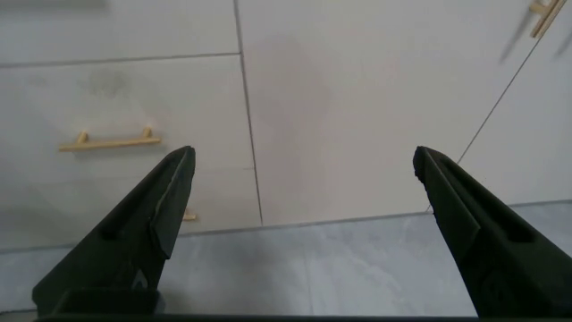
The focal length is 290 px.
the drawer fronts seen at [116, 98] or the spot at pixel [352, 235] in front - The drawer fronts seen at [116, 98].
farther from camera (the spot at pixel [545, 132] vs the spot at pixel [121, 62]) - The spot at pixel [545, 132].
estimated depth of the spot at pixel [416, 260] - 78.5cm.
depth of the spot at pixel [446, 85] - 47.0cm.
true distance the drawer fronts seen at [116, 98] to the spot at pixel [416, 260] - 79.1cm.
the spot at pixel [457, 119] distance from viewpoint - 53.3cm.
distance the spot at pixel [352, 235] to the spot at pixel [290, 123] - 47.3cm.
spatial distance the spot at pixel [545, 132] to the spot at pixel [457, 119] - 21.1cm.
